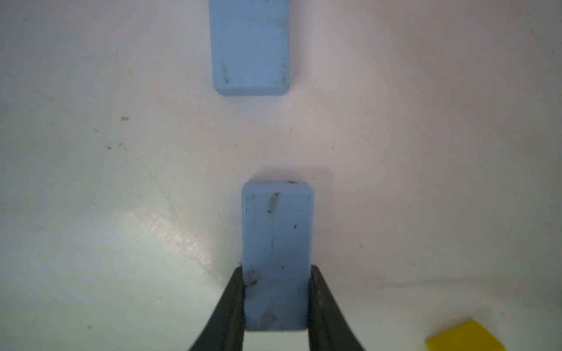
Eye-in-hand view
Q1. If I want to set a napkin beside the yellow block at (469, 337) on the side facing the blue block at (248, 23), which side of the yellow block at (469, 337) is that in the image, right or left?
1. left 2. right
A1. 1. left

Q2. Is the x-value of the blue block at (248, 23) larger than that of the yellow block at (469, 337) in the image?
1. yes 2. no
A2. 2. no

